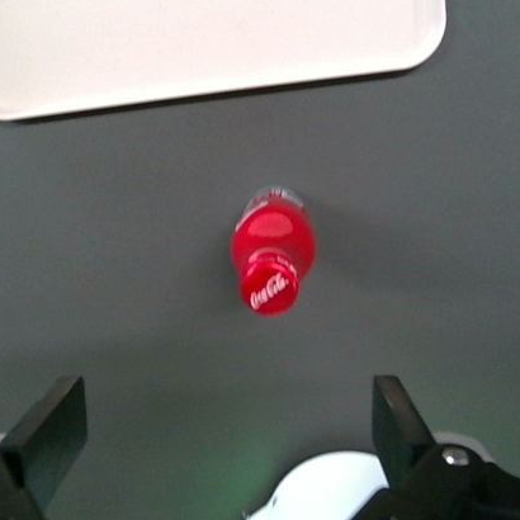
distance gripper fingertips→the tray near column 91, row 10? Reply in plain English.
I'd put it at 33.3 cm.
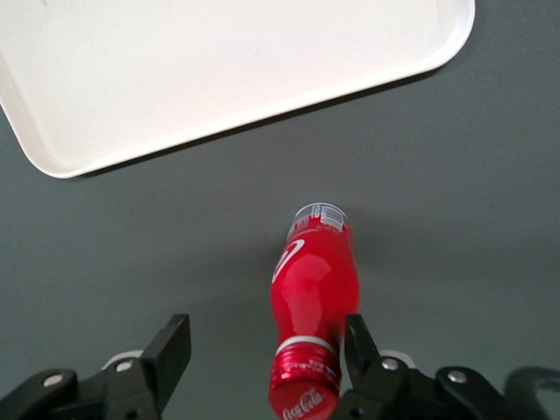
distance gripper fingertips→the tray near column 109, row 82? Reply in plain English.
I'd put it at 24.6 cm.
